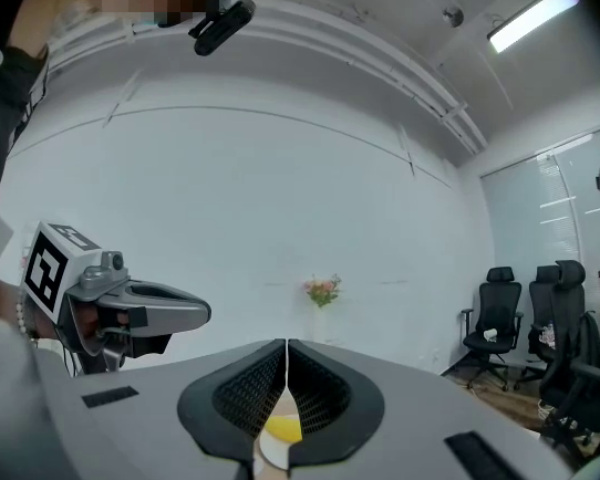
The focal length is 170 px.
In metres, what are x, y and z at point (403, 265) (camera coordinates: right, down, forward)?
(0.734, 0.174, 1.070)

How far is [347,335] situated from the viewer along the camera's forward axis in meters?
0.85

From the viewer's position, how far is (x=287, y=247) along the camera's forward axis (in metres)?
0.85

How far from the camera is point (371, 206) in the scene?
1074mm

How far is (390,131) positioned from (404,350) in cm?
189.5

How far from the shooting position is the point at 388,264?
3.367ft

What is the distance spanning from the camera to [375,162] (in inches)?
46.73

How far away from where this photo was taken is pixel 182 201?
723 millimetres

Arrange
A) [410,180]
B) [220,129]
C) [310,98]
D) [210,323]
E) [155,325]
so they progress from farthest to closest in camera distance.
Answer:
[410,180] > [310,98] > [220,129] > [210,323] > [155,325]

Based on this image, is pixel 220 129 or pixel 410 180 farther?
pixel 410 180

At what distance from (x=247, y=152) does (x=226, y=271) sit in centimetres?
67.4

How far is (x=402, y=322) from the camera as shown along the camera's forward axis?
0.98 meters

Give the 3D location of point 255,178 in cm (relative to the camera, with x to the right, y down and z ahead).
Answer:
(-24.0, -33.5, 86.6)

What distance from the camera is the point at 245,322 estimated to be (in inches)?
28.03

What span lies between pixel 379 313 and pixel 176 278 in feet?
3.77

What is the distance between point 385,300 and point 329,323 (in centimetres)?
42.7

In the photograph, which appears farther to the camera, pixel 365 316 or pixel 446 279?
pixel 446 279
